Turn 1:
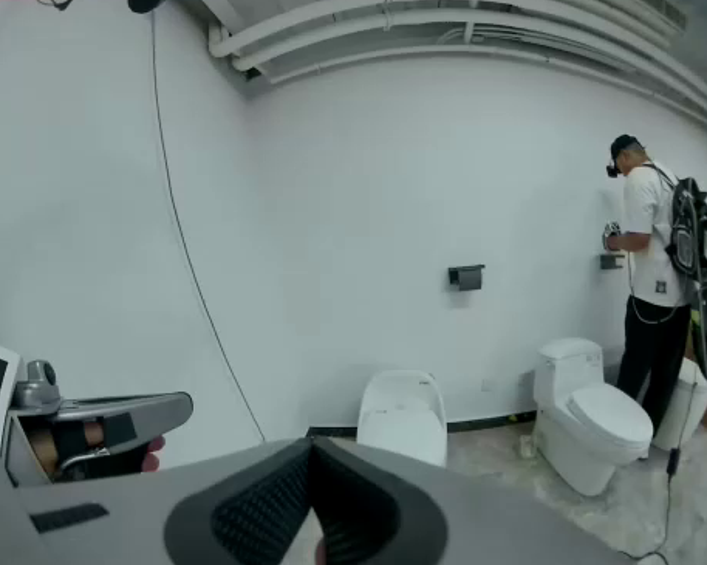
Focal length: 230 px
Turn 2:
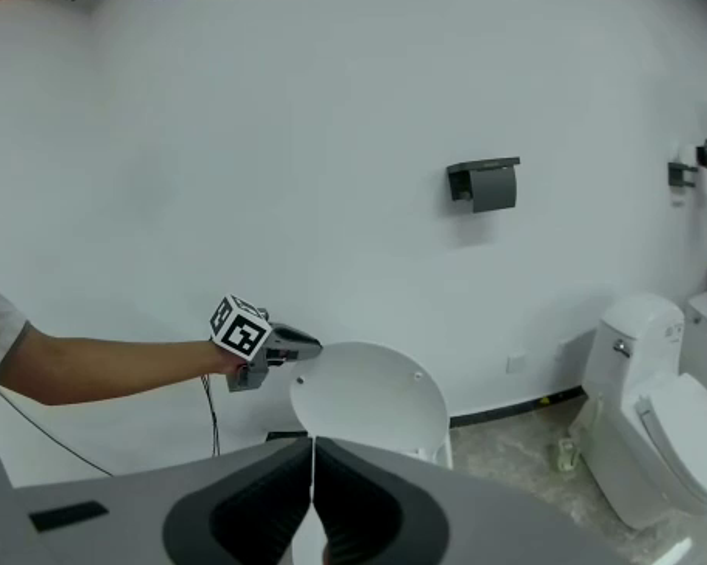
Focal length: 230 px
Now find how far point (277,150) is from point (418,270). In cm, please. Around 56.2 cm
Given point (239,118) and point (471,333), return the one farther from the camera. Point (471,333)
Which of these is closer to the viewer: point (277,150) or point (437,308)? Point (277,150)
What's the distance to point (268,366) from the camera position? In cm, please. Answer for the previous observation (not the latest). Around 111.2 cm
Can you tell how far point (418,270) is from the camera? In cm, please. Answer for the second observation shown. Around 75.8 cm
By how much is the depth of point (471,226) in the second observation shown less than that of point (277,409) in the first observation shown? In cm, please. 39.6 cm
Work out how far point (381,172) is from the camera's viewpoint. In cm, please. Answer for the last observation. Around 66.9 cm
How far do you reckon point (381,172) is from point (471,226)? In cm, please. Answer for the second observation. Around 31.3 cm
